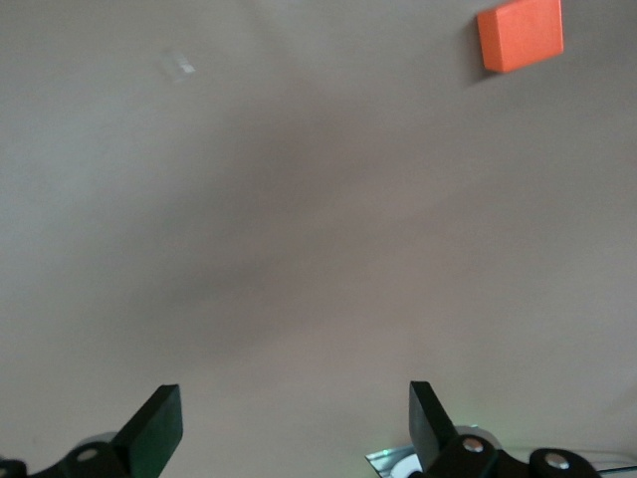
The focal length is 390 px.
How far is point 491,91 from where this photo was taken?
37.1cm

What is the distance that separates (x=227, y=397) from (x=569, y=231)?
518 millimetres

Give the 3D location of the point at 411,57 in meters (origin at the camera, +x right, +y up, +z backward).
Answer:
(0.084, 0.175, -0.360)

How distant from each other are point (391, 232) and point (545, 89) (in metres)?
0.207

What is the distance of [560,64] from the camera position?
1.176 ft

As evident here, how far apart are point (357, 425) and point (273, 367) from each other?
0.177 m

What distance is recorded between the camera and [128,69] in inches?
14.63

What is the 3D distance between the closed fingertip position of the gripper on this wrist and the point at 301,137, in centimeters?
29.0

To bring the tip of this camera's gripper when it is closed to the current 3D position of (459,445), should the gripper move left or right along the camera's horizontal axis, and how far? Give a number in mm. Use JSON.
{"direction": "right", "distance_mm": 48}

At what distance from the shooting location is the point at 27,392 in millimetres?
596

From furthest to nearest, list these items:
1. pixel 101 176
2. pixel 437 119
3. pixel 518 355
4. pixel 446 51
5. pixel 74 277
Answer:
pixel 518 355 → pixel 74 277 → pixel 101 176 → pixel 437 119 → pixel 446 51

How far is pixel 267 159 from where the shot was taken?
0.410 metres

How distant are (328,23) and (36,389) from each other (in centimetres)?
66.5

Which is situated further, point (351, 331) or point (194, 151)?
point (351, 331)

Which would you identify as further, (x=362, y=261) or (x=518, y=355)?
(x=518, y=355)

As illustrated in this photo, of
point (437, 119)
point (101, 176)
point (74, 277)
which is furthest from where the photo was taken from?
point (74, 277)

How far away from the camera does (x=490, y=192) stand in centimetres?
42.0

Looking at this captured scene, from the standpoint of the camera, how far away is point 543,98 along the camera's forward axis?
1.224 ft

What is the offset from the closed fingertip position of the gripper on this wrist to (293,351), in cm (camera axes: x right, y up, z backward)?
(-2.9, -8.8, -37.3)

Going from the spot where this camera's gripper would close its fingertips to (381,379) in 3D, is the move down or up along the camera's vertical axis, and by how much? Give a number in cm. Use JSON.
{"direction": "down", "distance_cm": 13.6}

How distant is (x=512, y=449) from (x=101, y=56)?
2.550ft

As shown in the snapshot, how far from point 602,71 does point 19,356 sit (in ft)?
2.635

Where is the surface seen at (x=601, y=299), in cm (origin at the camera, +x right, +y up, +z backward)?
(35.3, -7.0, -48.1)

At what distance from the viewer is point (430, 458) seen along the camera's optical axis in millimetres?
121

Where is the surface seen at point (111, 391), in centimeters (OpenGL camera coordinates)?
(-32.3, -22.9, -58.9)

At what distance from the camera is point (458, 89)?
37.1 cm
